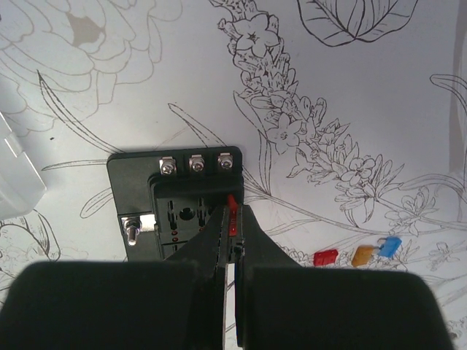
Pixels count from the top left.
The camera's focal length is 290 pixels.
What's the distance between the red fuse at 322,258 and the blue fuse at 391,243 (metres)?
0.060 metres

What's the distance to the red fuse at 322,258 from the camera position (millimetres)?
221 millimetres

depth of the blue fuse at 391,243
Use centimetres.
23.0 centimetres

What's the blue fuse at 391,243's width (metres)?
0.015 metres

